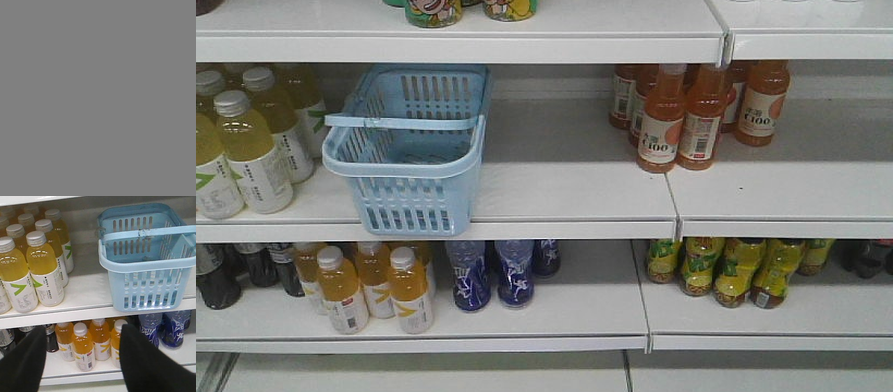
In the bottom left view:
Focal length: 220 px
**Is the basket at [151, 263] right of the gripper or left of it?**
right

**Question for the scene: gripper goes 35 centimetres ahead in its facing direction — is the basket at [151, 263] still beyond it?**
nope

